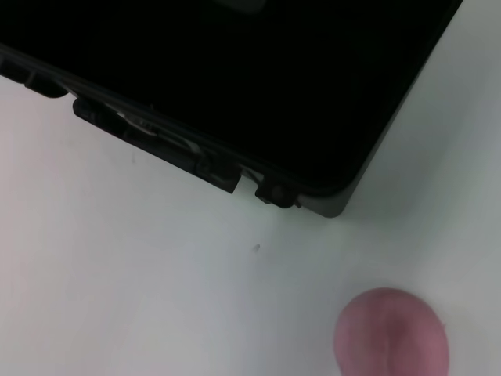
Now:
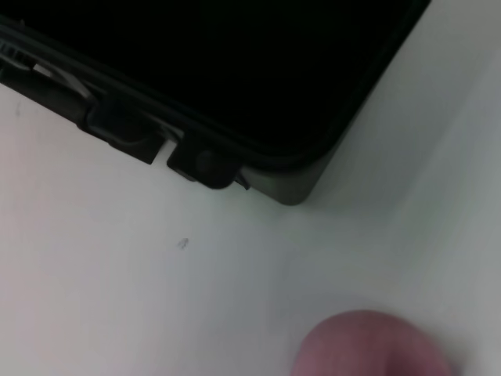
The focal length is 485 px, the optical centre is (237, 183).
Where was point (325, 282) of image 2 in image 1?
[359, 272]
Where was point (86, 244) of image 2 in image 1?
[187, 250]
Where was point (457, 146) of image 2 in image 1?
[451, 170]
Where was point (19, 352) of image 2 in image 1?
[146, 328]
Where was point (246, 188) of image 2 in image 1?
[299, 207]
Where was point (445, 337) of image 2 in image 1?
[448, 308]
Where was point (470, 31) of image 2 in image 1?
[456, 86]
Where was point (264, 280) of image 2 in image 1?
[315, 272]
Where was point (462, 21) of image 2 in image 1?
[450, 79]
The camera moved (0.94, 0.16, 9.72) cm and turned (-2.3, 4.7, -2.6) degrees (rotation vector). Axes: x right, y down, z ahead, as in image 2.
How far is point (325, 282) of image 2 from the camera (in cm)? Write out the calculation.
In image 1: (359, 272)
Lens distortion: small
Without the rotation = (359, 272) rotated by (2.3, -4.7, 2.6) degrees = (313, 255)
Disparity in y = 255 − 282 = -27 px
Pixels from centre = 255 − 183 = 72 px
Depth = (focal length × move down − pixels from centre × move ahead) / disparity = (485 × 0.16 − 72 × 9.72) / (-27) = (77.6 − 699.84) / (-27) = -622.24 / (-27) = 23.0 cm
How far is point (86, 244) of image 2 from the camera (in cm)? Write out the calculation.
In image 1: (187, 250)
Lens distortion: small
Without the rotation = (187, 250) rotated by (2.3, -4.7, 2.6) degrees = (144, 228)
Disparity in x = 144 − 86 = 58 px
Pixels from centre = 144 − 237 = -93 px
Depth = (focal length × move right − pixels from centre × move ahead) / disparity = (485 × 0.94 − (-93) × 9.72) / 58 = (455.9 − (-903.96)) / 58 = 1359.86 / 58 = 23.4 cm
